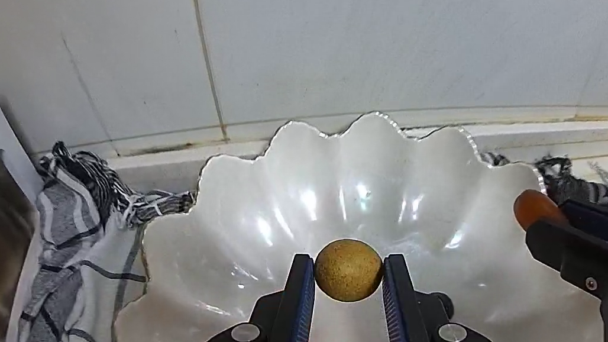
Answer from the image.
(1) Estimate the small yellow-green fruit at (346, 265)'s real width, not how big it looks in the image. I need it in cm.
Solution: 2.2 cm
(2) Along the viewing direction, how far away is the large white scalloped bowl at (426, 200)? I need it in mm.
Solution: 270 mm
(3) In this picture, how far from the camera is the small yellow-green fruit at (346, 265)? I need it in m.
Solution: 0.110 m
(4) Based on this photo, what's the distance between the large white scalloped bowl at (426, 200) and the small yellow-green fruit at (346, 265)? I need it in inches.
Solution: 6.7 in
